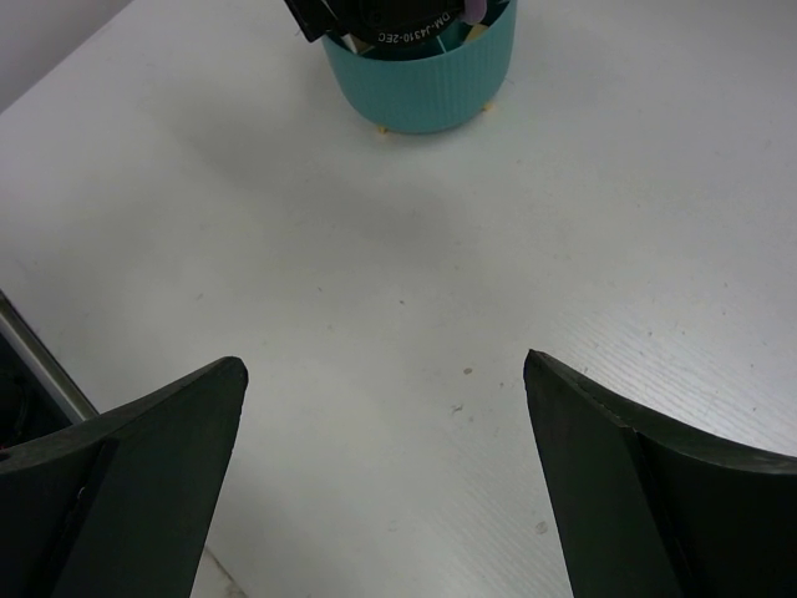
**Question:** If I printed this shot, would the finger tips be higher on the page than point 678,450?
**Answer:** Yes.

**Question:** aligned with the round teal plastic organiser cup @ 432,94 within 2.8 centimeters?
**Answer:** No.

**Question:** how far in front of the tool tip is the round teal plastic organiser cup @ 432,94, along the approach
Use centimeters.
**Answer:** About 25.6 centimeters.

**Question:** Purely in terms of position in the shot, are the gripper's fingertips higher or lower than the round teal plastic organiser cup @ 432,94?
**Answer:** Lower.

